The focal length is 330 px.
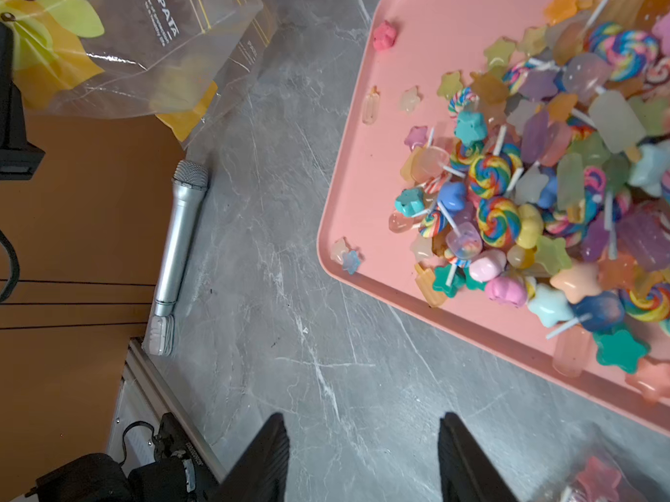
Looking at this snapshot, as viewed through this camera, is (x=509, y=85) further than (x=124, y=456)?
No

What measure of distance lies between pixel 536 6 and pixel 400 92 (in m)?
0.114

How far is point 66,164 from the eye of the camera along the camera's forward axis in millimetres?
550

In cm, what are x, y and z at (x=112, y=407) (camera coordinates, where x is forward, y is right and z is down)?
(69.4, -43.3, 28.7)

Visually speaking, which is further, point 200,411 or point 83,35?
point 200,411

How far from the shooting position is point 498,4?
0.779 feet

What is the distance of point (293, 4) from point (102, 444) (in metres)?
0.815

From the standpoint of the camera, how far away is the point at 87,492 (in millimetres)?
364

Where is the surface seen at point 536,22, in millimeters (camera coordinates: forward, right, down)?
(217, 143, -150)

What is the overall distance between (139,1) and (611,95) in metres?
0.337

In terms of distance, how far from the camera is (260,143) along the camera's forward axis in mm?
447

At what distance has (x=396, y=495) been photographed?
25.7 cm

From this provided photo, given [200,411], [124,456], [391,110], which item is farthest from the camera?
[124,456]

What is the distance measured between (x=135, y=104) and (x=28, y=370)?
516 mm

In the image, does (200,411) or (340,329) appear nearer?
(340,329)

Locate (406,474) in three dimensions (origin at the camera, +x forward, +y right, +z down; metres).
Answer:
(0.253, 0.057, 0.161)

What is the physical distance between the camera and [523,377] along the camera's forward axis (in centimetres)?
20.4

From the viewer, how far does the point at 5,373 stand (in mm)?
571

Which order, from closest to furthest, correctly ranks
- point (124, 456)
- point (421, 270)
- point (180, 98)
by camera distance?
point (421, 270)
point (180, 98)
point (124, 456)

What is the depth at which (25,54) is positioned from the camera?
0.863ft

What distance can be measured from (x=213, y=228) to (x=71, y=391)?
16.34 inches

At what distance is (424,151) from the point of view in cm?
25.1

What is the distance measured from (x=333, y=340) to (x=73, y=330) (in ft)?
1.775
